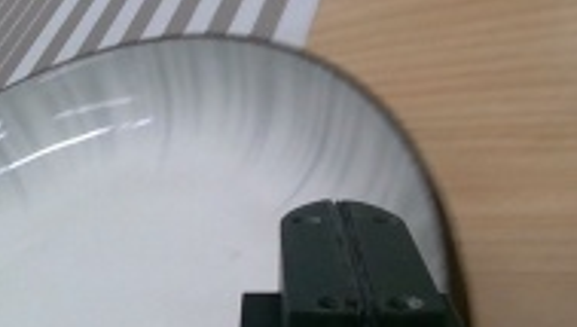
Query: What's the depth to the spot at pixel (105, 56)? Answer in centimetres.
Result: 19.4 centimetres
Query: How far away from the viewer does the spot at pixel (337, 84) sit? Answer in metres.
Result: 0.154 metres
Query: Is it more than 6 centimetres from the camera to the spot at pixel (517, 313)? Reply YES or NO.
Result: YES
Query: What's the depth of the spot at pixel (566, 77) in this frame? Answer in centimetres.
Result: 19.5 centimetres
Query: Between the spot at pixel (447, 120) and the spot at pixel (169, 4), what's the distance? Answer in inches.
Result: 6.3 inches
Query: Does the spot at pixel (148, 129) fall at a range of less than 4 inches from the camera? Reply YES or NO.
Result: NO
